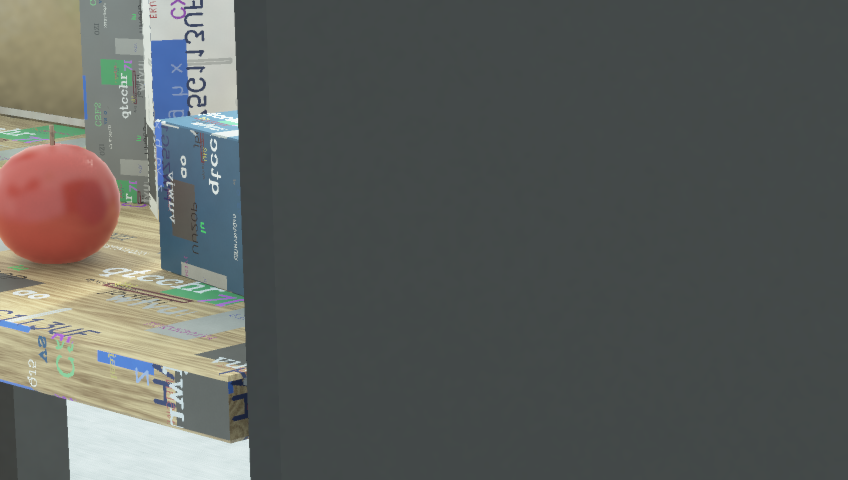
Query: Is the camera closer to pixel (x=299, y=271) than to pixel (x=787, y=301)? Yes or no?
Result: yes
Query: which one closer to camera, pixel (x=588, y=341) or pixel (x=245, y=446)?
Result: pixel (x=588, y=341)
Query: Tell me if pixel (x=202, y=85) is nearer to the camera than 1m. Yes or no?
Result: no
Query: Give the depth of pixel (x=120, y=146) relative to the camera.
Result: approximately 1.66m
